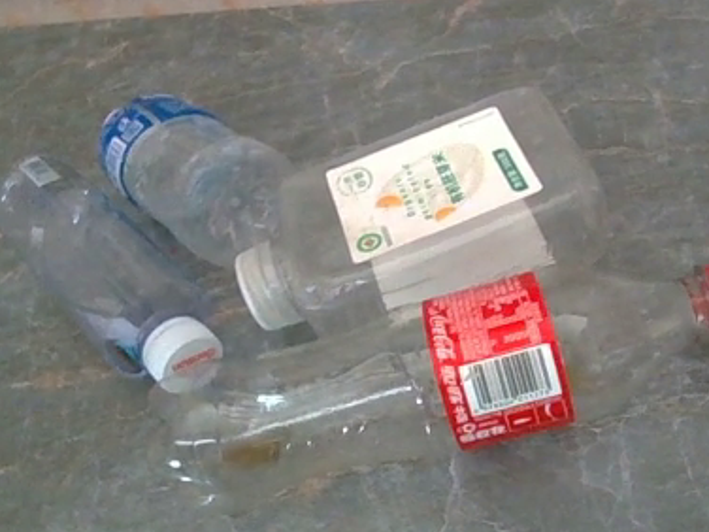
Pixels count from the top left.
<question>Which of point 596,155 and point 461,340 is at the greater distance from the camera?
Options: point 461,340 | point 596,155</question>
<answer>point 596,155</answer>
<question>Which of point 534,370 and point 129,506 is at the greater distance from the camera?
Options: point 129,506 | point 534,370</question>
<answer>point 129,506</answer>
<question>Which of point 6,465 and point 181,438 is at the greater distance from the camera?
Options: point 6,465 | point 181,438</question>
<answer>point 6,465</answer>
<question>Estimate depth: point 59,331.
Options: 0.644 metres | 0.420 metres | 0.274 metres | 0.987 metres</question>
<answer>0.420 metres</answer>
